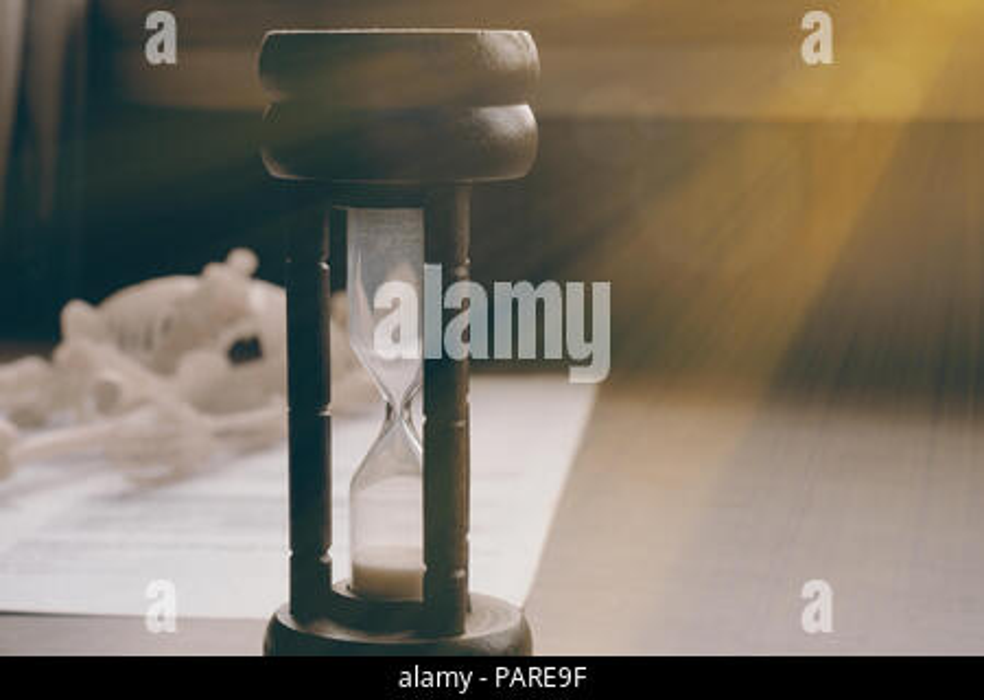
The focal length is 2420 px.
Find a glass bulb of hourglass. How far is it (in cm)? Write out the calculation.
Position in the image: (396, 386)
Opposite edges: (383, 211), (388, 596)
Span in pixels = √((388 - 383)² + (596 - 211)²) = 385 px
Real span ≈ 6.0 cm
Depth = focal length × real span / span in pixels = 2420 × 6.0 / 385 = 37.7 cm
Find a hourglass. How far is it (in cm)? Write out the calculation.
Position in the image: (396, 228)
Opposite edges: (383, 652), (392, 31)
Span in pixels = √((392 - 383)² + (652 - 31)²) = 621 px
Real span ≈ 9.3 cm
Depth = focal length × real span / span in pixels = 2420 × 9.3 / 621 = 36.2 cm
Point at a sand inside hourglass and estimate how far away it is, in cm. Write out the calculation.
Position in the image: (388, 572)
Opposite edges: (353, 569), (423, 576)
Span in pixels = √((423 - 353)² + (576 - 569)²) = 70 px
Real span ≈ 1.1 cm
Depth = focal length × real span / span in pixels = 2420 × 1.1 / 70 = 38.0 cm
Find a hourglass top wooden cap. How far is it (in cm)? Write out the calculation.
Position in the image: (399, 106)
Opposite edges: (270, 106), (528, 106)
Span in pixels = 528 - 270 = 258 px
Real span ≈ 3.8 cm
Depth = focal length × real span / span in pixels = 2420 × 3.8 / 258 = 35.6 cm
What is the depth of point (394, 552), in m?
0.379
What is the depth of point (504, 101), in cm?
36.0
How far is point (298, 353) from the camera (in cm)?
36.8
